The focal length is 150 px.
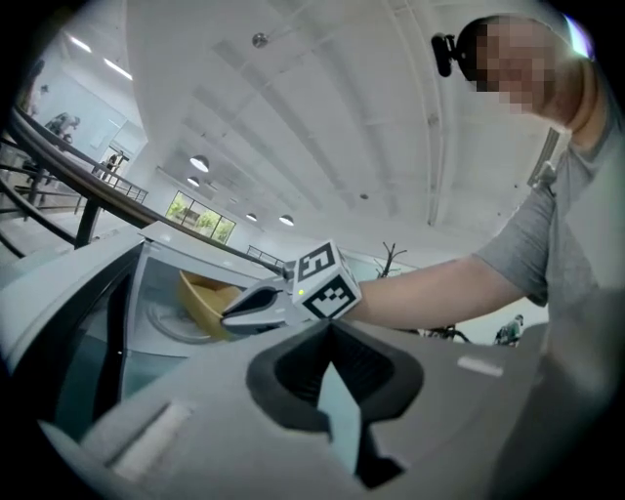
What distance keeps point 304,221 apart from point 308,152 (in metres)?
3.067

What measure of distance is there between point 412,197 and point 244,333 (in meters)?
4.433

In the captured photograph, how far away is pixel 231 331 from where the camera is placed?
0.176 m

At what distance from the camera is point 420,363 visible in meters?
0.046

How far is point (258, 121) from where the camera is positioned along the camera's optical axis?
2.809 m

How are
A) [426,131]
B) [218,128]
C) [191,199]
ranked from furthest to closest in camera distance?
1. [191,199]
2. [218,128]
3. [426,131]

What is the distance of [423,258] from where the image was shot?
12.214 feet

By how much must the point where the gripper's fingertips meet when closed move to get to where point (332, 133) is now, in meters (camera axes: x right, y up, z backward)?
(0.232, 2.539, -2.629)

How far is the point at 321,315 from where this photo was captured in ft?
0.534

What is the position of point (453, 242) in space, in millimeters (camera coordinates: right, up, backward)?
(3794, 122, -3390)

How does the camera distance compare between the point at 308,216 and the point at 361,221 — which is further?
the point at 308,216

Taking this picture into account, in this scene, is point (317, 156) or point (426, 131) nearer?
point (426, 131)

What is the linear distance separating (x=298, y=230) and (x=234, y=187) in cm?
331.2

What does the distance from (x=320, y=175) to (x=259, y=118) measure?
2.250 metres

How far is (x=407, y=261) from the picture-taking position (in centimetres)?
391.6

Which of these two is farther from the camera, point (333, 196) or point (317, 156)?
point (333, 196)

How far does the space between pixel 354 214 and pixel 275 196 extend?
3222mm

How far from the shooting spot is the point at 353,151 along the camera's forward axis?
9.899ft

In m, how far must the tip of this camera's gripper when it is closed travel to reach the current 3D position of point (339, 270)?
0.053

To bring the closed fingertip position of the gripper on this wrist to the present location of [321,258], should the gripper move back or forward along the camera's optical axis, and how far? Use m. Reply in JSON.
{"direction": "forward", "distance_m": 0.073}

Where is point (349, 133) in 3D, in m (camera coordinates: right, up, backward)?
(0.573, 2.366, -2.585)

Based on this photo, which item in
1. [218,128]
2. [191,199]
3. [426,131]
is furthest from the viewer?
[191,199]

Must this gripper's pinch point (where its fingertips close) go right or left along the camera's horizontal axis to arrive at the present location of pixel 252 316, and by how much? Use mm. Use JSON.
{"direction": "left", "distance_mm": 101}

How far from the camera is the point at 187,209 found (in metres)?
4.663

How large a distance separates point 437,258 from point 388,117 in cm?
368.5

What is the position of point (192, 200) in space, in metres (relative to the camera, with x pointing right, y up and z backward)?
(-5.312, 1.917, -4.794)

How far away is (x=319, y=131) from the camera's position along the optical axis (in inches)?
110.62
